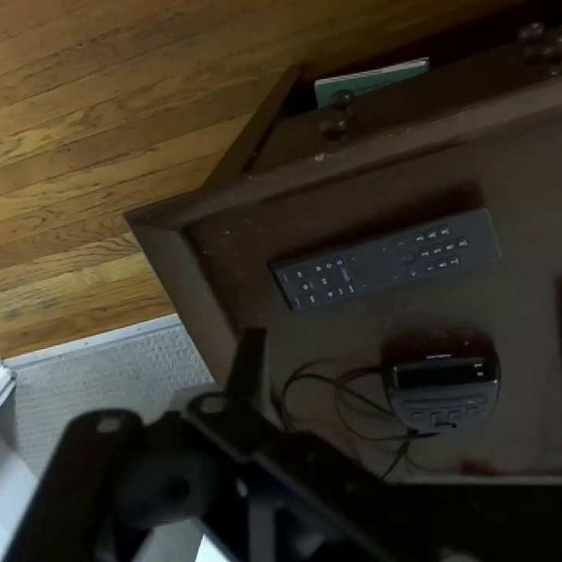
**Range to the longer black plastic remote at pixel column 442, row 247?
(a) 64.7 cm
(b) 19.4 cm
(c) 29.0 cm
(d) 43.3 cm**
(d)

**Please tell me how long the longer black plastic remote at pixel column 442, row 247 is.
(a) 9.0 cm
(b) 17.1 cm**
(b)

